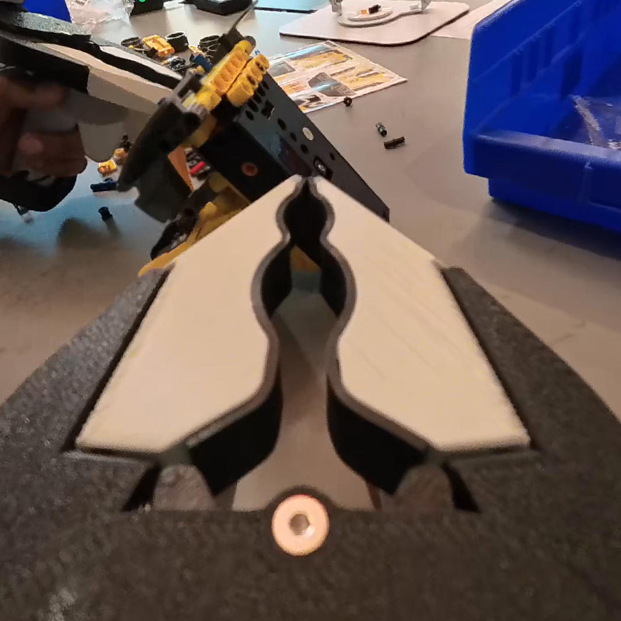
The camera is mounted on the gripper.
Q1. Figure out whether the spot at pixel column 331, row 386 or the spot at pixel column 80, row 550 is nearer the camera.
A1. the spot at pixel column 80, row 550

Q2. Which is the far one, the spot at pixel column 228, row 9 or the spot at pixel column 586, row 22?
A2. the spot at pixel column 228, row 9

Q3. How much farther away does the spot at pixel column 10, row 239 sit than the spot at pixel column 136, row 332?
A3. 25.8cm

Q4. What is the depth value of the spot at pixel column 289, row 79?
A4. 47.5cm

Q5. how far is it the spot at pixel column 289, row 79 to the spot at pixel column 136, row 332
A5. 46.8cm

